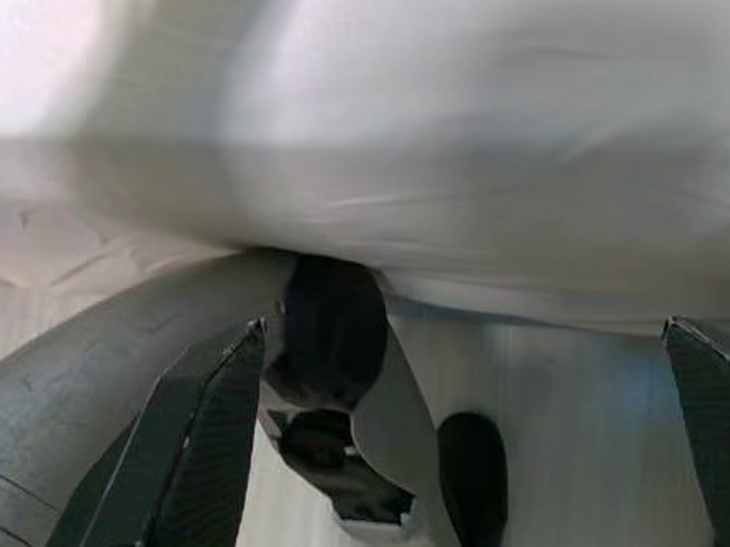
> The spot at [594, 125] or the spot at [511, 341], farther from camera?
the spot at [511, 341]
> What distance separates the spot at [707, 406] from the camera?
about 9.7 cm
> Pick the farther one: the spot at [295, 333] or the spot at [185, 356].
the spot at [295, 333]
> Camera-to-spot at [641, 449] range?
about 59.6 cm
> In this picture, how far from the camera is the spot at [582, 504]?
about 61.5 cm
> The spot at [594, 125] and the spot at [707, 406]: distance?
about 16.1 cm
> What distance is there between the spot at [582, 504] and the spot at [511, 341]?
about 16.4 cm
